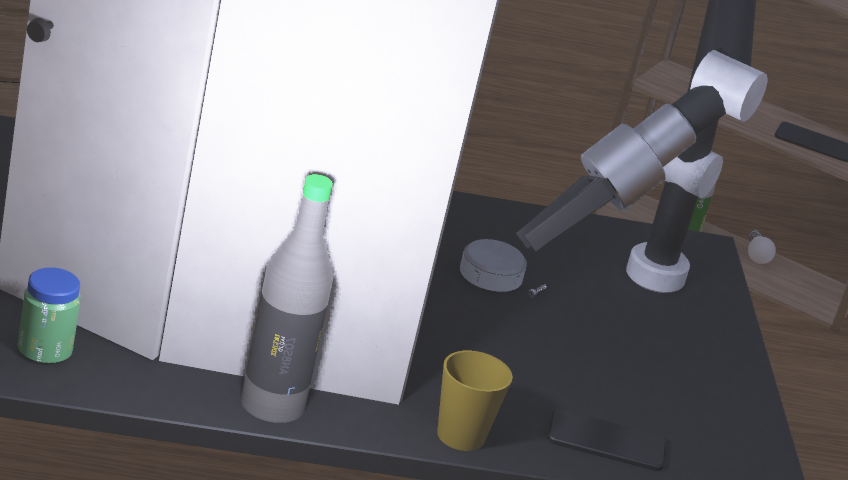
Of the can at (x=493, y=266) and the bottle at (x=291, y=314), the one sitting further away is the can.
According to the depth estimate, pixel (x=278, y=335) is 2.45 m from the camera.
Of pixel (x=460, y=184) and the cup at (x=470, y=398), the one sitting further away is pixel (x=460, y=184).
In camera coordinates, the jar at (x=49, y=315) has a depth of 2.48 m.
